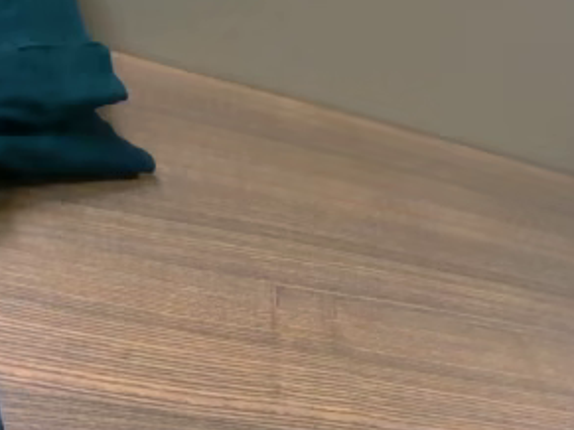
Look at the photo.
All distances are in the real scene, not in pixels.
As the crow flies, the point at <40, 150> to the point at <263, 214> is 15cm.
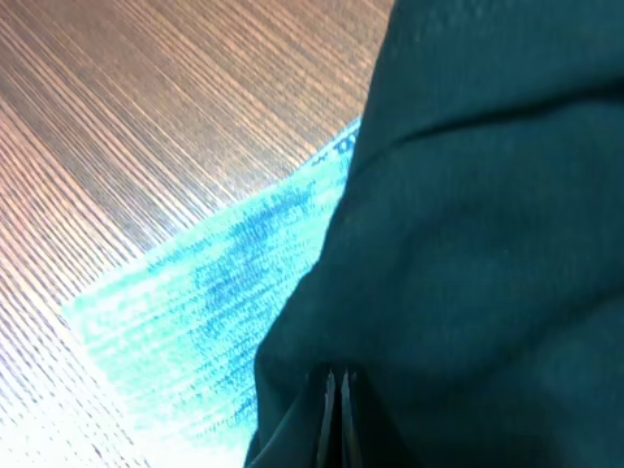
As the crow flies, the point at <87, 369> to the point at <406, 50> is 15cm.
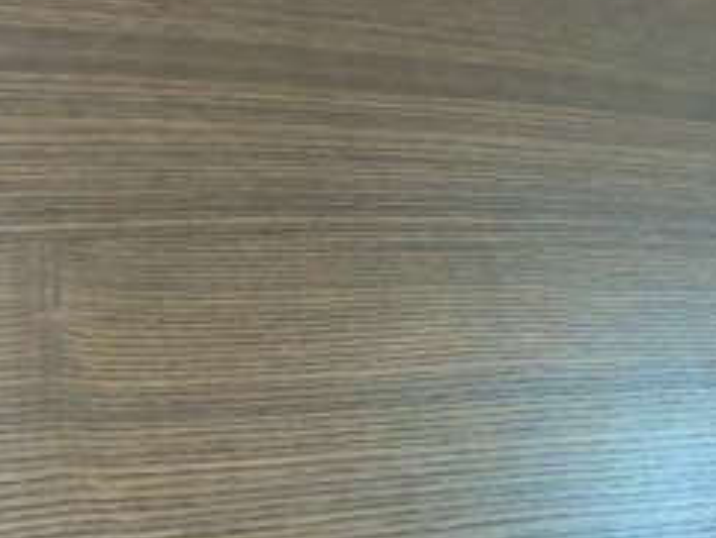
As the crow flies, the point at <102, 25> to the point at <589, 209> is 17cm.
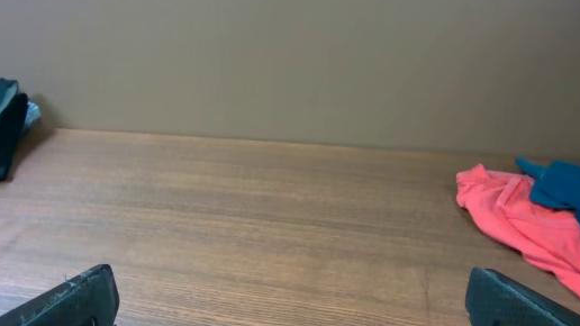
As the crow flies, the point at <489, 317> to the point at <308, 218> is 36cm.
